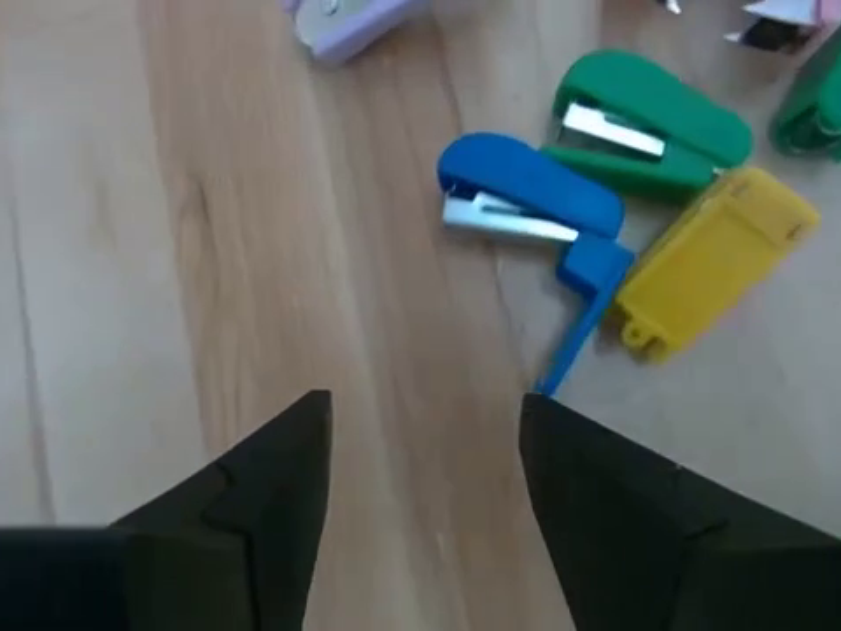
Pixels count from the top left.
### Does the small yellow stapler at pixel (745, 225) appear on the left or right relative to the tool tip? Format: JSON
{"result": "right"}

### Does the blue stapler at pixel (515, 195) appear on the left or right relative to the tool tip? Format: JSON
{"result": "right"}

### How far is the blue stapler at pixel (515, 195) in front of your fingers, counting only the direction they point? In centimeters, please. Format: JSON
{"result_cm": 2.2}

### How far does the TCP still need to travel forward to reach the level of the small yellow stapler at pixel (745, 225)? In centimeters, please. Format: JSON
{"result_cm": 0.6}

